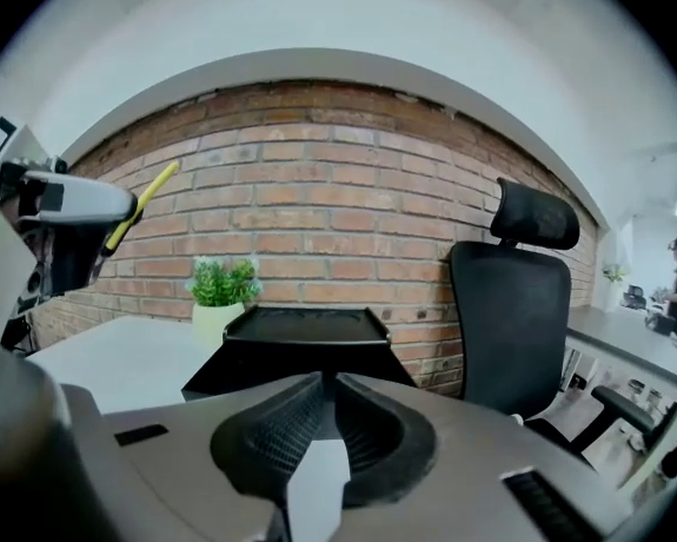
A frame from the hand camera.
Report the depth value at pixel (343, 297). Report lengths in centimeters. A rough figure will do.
46 cm from the camera.

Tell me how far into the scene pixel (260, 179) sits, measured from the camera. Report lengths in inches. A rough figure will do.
Roughly 16 in from the viewpoint.

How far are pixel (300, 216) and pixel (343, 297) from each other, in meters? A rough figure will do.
My estimate is 0.23 m.

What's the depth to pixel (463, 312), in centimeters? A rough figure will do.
Its depth is about 41 cm.

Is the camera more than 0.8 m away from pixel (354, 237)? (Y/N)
N.

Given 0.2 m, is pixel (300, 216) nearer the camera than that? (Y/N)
N.

